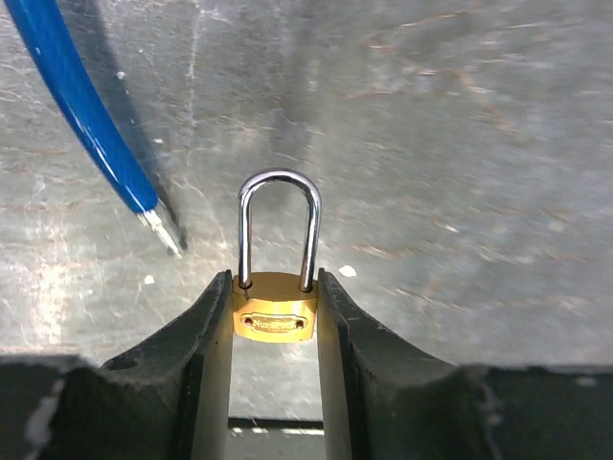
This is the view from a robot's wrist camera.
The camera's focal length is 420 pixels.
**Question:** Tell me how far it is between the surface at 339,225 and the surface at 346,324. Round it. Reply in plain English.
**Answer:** The surface at 339,225 and the surface at 346,324 sit about 10cm from each other.

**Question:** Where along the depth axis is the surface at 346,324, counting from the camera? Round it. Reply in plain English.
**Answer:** In camera coordinates, the surface at 346,324 has a depth of 9cm.

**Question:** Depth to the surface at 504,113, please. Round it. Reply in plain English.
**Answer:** The camera sees the surface at 504,113 at a depth of 17cm.

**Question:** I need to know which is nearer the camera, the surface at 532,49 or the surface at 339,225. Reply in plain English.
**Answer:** The surface at 532,49 and the surface at 339,225 differ in depth, and the closer of them is the surface at 532,49.

